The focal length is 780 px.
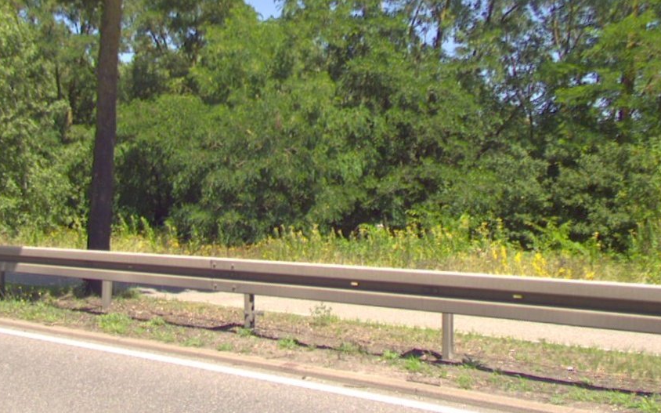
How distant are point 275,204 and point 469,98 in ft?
18.0

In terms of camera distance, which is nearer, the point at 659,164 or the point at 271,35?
the point at 659,164

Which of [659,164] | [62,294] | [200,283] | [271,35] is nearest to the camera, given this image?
[200,283]

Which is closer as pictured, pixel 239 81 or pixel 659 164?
pixel 659 164

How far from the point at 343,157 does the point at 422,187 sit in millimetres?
2081

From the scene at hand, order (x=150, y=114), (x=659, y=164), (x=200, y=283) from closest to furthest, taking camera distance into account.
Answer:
1. (x=200, y=283)
2. (x=659, y=164)
3. (x=150, y=114)

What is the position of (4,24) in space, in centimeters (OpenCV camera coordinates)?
(-949, -517, 2156)

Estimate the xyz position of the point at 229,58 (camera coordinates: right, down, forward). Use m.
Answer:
(-2.84, -4.03, 21.63)

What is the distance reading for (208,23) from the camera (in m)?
24.5

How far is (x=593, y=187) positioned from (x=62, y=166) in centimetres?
1605

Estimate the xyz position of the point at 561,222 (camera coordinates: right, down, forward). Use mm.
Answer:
(4883, 307, 17912)

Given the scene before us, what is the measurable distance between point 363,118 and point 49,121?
44.4 feet

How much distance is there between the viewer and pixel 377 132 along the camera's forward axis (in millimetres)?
23853

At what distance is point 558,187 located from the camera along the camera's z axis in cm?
1851

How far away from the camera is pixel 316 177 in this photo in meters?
18.5

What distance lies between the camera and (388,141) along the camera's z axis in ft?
69.5

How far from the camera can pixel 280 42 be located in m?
20.7

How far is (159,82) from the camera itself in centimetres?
2718

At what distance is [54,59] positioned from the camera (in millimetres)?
29085

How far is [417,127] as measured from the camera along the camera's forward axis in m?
19.3

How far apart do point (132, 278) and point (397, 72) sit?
13.6m

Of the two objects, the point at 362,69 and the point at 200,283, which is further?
the point at 362,69

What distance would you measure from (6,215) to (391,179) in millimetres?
11497
